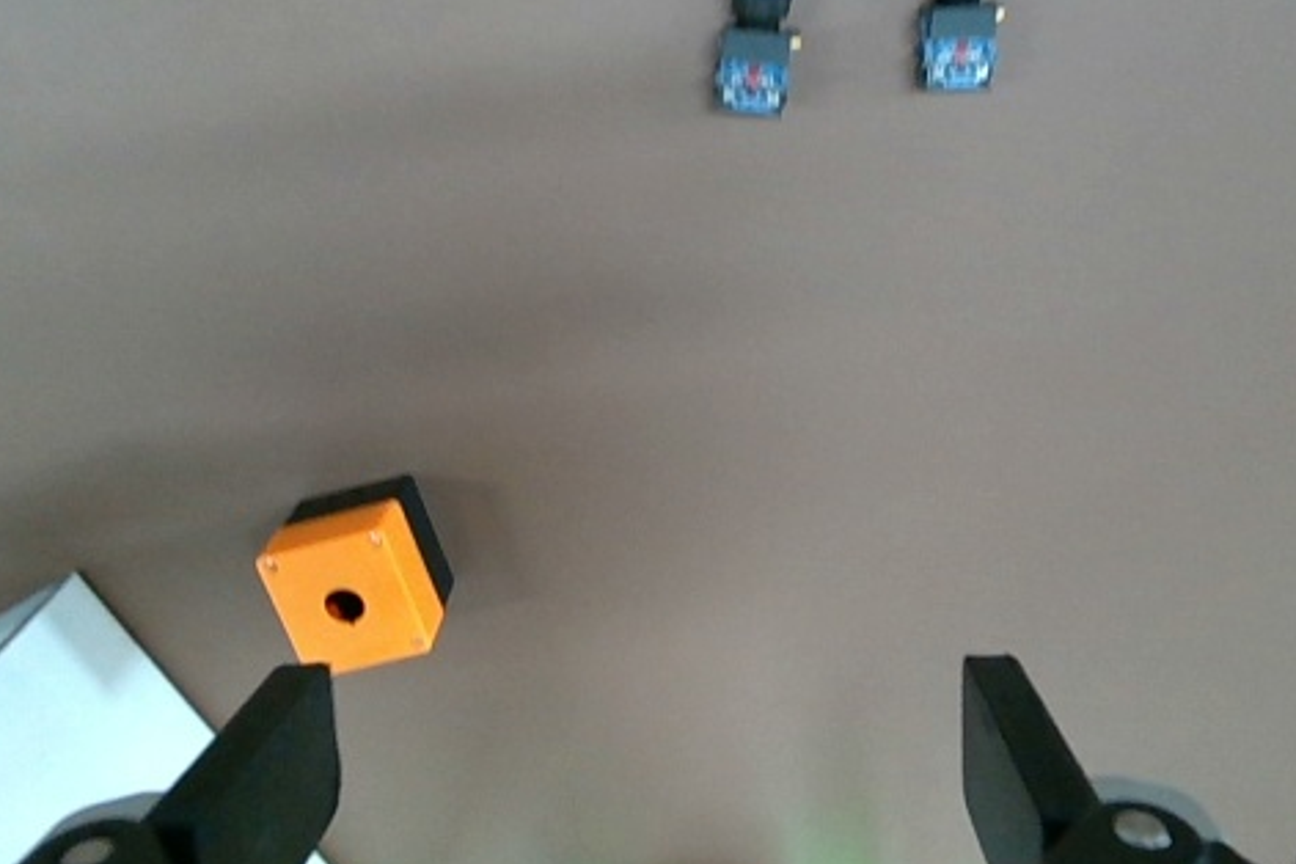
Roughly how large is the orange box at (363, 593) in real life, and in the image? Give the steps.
Actual span ~ 9.8 cm
Opposite edges: (324, 496), (390, 660)
Span in pixels = sqrt((390 - 324)**2 + (660 - 496)**2) = 177 px
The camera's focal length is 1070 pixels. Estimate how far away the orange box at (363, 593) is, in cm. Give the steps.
Distance = focal length * actual span / span in pixels = 1070 * 9.8 / 177 = 59.2 cm
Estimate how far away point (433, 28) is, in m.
0.53
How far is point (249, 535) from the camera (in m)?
0.62
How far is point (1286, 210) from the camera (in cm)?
56.9
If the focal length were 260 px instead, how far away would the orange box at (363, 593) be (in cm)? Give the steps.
Distance = focal length * actual span / span in pixels = 260 * 9.8 / 177 = 14.4 cm
